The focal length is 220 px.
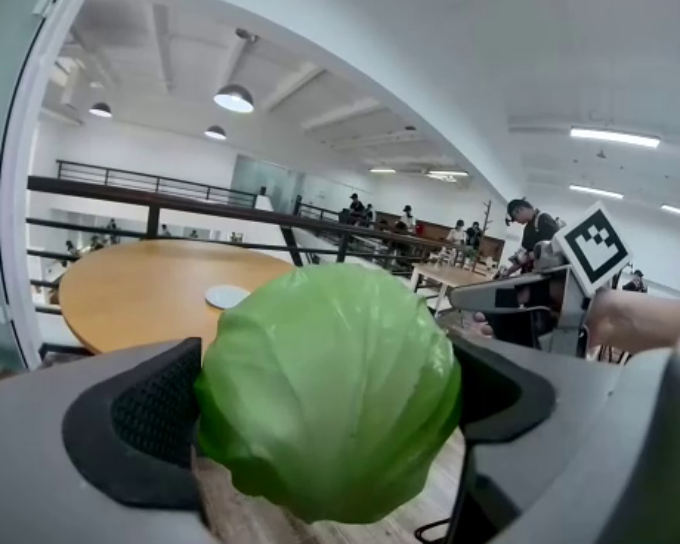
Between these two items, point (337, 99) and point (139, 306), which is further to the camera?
point (337, 99)

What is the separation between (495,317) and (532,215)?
6.328ft

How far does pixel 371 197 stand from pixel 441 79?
5.50 metres

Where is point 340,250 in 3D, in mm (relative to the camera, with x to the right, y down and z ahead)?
(7, -171, 1786)

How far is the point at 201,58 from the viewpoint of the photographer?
270.0 centimetres

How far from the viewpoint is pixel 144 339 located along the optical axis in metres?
0.39

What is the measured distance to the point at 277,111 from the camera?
212.12 inches

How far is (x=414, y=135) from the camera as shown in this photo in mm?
4756

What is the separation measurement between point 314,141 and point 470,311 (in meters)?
7.88

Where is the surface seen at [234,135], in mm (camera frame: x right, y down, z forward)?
(-3089, -3905, 5265)

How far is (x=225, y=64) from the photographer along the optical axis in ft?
9.78

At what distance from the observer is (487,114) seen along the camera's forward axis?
255.6 centimetres

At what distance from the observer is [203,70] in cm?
309.5

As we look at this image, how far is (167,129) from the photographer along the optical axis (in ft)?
13.79

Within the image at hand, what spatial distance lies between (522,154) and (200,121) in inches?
323.66

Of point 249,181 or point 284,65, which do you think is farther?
point 249,181

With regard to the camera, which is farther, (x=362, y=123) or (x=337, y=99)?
(x=362, y=123)

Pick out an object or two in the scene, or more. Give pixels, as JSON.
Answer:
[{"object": "green cabbage", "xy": [328, 389]}]
